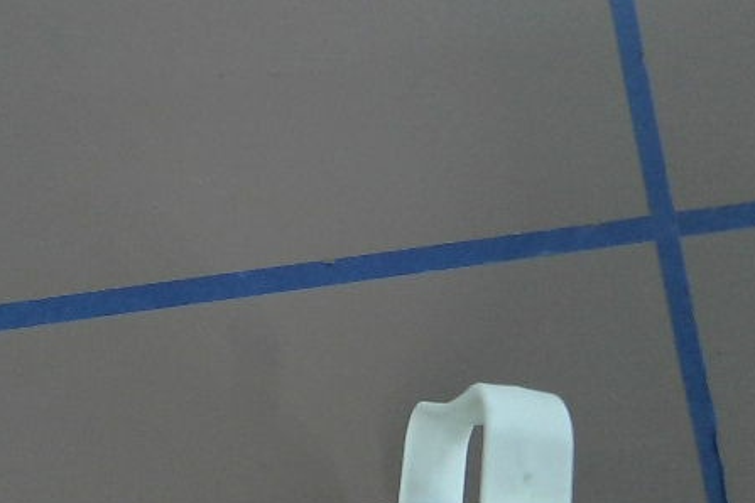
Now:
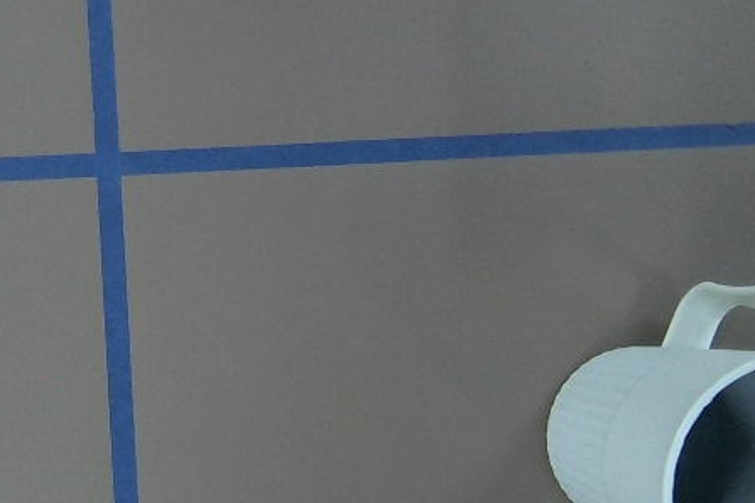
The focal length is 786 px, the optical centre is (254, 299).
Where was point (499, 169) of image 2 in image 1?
[60, 337]
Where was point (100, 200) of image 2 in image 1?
out of view
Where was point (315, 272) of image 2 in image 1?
out of view
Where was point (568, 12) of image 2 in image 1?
[129, 155]
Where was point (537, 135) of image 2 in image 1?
[103, 295]
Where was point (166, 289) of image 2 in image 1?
out of view
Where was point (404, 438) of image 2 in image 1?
out of view
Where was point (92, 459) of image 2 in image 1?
out of view
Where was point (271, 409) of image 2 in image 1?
out of view
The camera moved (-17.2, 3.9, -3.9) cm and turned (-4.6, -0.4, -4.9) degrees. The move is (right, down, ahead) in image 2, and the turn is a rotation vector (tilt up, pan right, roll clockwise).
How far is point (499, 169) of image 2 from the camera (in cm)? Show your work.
Match in image 1: (60, 337)
Lens distortion: small
Without the rotation = (60, 337) rotated by (4.6, 0.4, 4.9) degrees = (66, 257)
Disparity in x = 66 - 499 = -433 px
Pixels from centre = 66 - 254 = -188 px
Depth = (focal length · move right - pixels from centre · move ahead) / disparity = (786 · (-17.2) - (-188) · (-3.9)) / (-433) = (-13519.2 - 733.2) / (-433) = -14252.4 / (-433) = 32.9 cm
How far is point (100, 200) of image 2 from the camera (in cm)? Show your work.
Match in image 1: out of view, so can't triangulate
Depth by eye ≈ 32.4 cm
